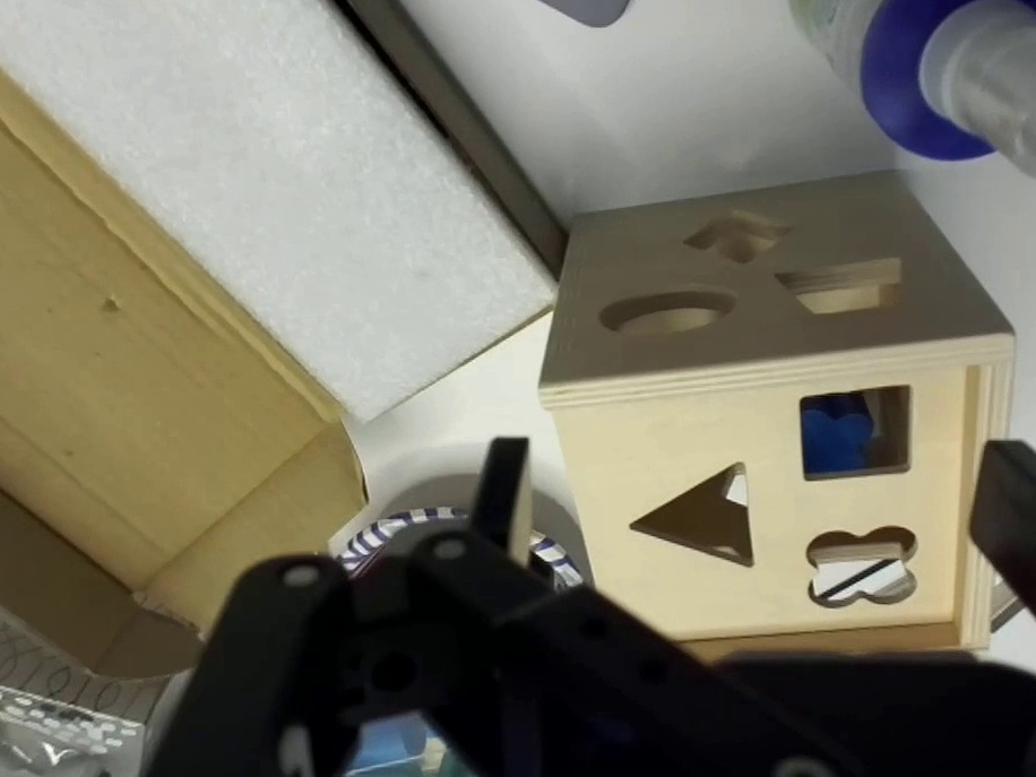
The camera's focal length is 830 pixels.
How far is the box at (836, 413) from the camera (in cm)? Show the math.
Physical span ≈ 13.9 cm
Opposite edges: (555, 424), (1006, 407)
Apparent span = √((1006 − 555)² + (424 − 407)²) = 451 px
Distance = focal length × physical span ÷ apparent span = 830 × 13.9 ÷ 451 = 25.6 cm
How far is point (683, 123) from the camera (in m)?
0.362
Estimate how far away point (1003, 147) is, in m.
0.181
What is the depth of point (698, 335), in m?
0.272
